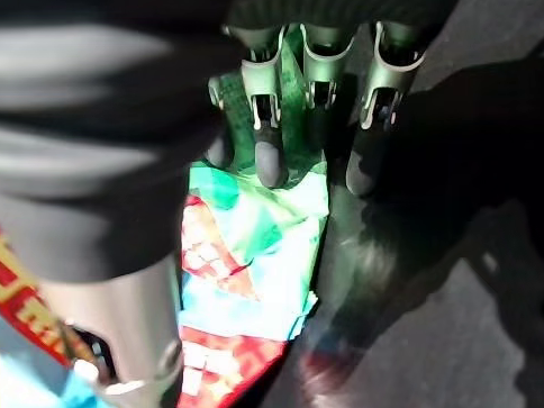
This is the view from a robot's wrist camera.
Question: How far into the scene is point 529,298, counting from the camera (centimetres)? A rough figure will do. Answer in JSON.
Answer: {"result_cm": 11}

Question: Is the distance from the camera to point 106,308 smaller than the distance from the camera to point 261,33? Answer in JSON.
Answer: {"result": true}

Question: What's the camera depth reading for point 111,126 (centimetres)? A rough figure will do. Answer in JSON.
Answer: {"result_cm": 5}

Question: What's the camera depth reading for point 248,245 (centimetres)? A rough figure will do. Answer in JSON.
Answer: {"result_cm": 15}

